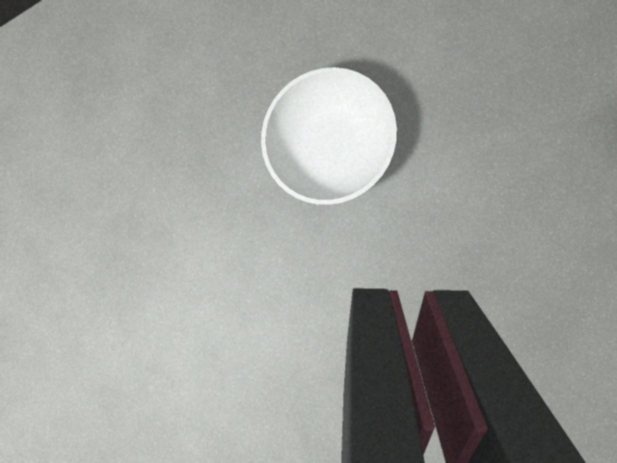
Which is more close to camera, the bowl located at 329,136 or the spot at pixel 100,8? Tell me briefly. The bowl located at 329,136, it seems.
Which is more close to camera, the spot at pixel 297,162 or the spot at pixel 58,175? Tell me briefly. The spot at pixel 297,162, it seems.
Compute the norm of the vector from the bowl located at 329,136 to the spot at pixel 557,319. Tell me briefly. It's about 221 millimetres.
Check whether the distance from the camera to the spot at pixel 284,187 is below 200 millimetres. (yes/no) no
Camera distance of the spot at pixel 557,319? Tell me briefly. Its depth is about 256 millimetres.
